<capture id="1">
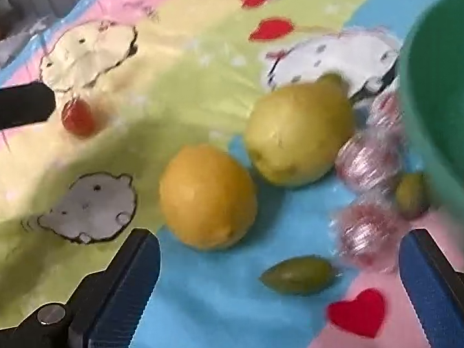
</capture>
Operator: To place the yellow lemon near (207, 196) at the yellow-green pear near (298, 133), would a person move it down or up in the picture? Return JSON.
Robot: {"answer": "up"}
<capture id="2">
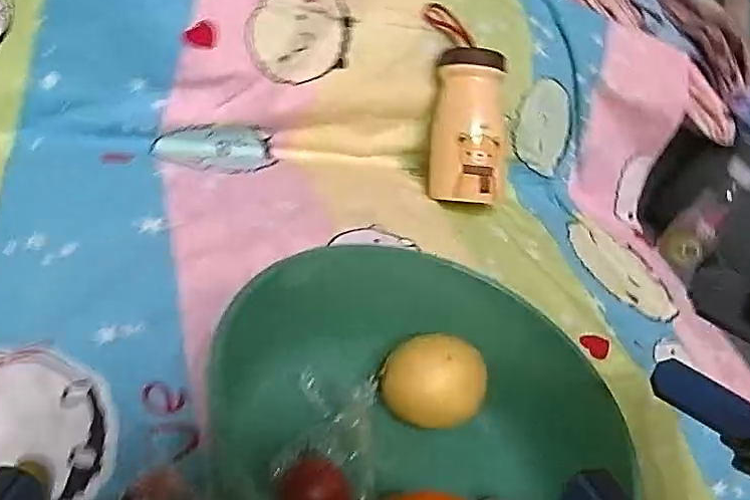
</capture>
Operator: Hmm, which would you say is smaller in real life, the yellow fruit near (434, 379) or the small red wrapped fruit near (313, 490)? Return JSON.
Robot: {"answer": "small red wrapped fruit"}
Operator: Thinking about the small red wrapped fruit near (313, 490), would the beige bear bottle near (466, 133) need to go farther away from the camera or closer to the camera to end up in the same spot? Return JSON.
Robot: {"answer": "closer"}
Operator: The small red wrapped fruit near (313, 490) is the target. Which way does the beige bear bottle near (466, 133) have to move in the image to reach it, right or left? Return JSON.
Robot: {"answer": "left"}
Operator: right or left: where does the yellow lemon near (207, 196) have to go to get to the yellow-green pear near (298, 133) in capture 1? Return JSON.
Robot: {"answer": "right"}
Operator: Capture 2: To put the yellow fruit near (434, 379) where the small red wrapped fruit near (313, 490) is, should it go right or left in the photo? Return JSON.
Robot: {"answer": "left"}
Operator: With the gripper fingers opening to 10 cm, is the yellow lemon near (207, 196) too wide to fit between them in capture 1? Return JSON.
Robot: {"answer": false}
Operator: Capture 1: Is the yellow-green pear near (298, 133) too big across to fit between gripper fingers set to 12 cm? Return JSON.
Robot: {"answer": false}
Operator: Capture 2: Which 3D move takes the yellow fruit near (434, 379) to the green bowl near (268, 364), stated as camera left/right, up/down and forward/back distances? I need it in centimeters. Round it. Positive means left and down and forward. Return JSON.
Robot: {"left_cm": 9, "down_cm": -1, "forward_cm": 0}
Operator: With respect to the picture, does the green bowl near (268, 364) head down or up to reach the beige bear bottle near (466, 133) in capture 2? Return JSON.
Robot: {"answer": "up"}
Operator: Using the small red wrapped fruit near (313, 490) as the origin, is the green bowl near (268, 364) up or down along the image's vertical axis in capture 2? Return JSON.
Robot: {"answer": "up"}
